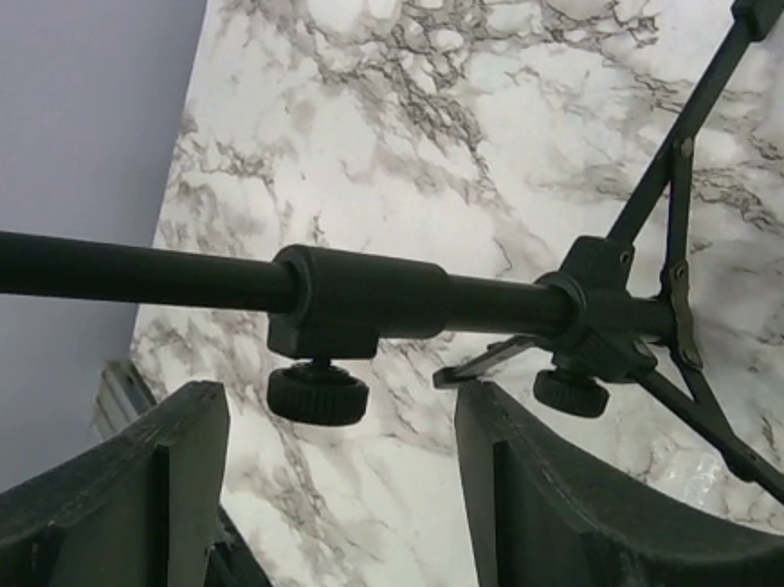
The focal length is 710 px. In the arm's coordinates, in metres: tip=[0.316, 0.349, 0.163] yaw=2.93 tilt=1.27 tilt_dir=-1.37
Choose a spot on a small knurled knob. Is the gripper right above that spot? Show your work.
Small knurled knob: pixel (319, 395)
Where the gripper would land: (341, 398)
Offset right in the image: about 0.000 m
Offset up in the image: about 0.001 m
Image right, in the arm's axes = (cos(yaw), sin(yaw)) = (cos(2.93), sin(2.93)) = (-0.978, 0.210)
Image up, in the arm's axes = (-sin(yaw), cos(yaw)) = (-0.210, -0.978)
Move = offset right * image right + offset up * image up = 0.000 * (-0.978, 0.210) + 0.001 * (-0.210, -0.978) = (0.000, -0.001) m
Goal = tip + move = (0.316, 0.349) + (0.000, -0.001) = (0.316, 0.348) m
Distance to move = sqrt(0.000^2 + (-0.001)^2) = 0.001 m
Lined up (within 0.02 m)? 0.001 < 0.02, so yes
